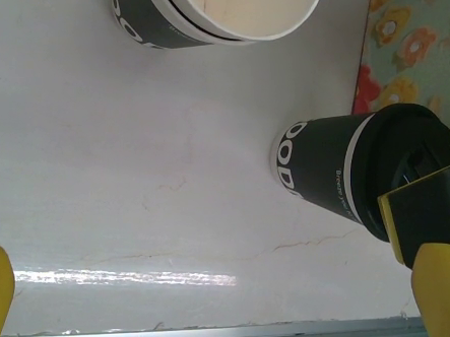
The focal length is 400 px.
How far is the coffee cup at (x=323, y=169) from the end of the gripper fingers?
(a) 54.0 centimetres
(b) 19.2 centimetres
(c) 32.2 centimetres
b

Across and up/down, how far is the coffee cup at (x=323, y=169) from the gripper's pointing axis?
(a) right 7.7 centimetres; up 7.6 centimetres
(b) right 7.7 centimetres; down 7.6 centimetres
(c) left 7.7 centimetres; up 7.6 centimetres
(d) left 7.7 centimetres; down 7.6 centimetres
b

